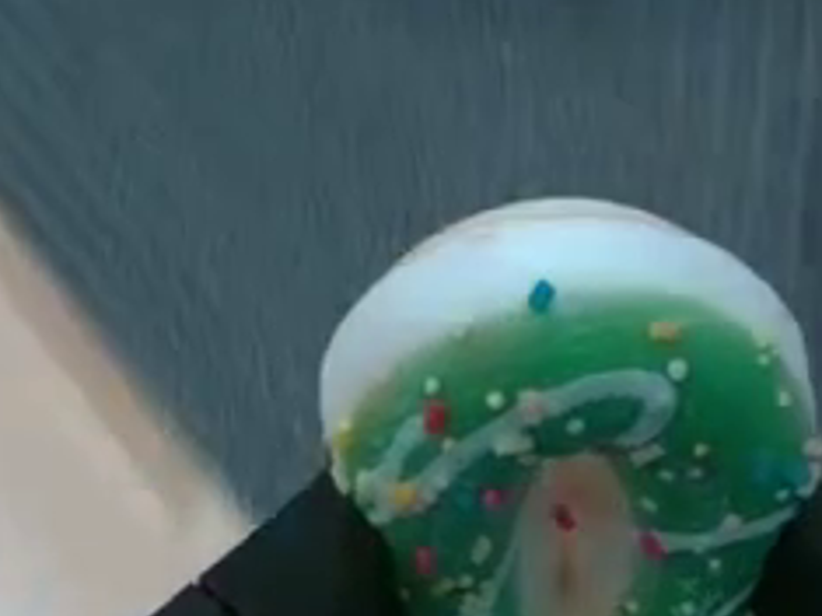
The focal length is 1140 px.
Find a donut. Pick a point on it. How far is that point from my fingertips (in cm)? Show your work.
Where the fingertips would meet: pixel (565, 482), depth ≈ 10.9 cm
Donut: pixel (564, 365), depth ≈ 7.8 cm
Ahead = object depth − fingertip depth = 7.8 − 10.9 = -3.1 cm
Right of the fingertips ≈ -0.3 cm
Down from the fingertips ≈ -1.3 cm
Straight-line distance = √(ahead² + right² + down²) = √((-3.1)² + (-0.3)² + (-1.3)²) = 3.4 cm
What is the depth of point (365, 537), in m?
0.084
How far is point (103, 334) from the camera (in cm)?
24.7
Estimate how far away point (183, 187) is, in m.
0.243
